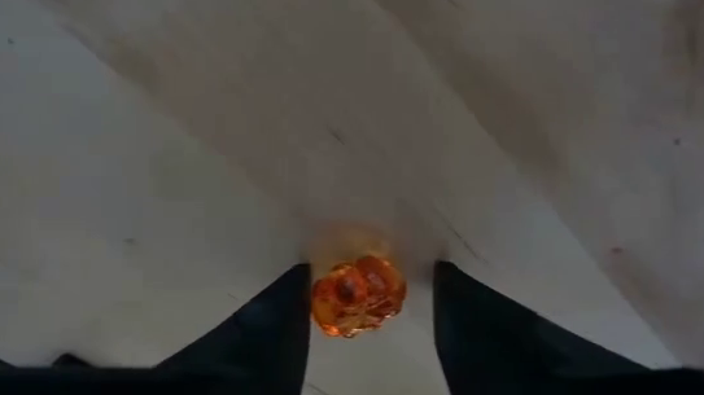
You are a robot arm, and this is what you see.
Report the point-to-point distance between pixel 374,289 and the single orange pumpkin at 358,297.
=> 0.4 cm
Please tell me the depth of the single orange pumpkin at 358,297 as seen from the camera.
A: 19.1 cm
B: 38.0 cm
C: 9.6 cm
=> C
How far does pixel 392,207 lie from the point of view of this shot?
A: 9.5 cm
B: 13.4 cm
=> A
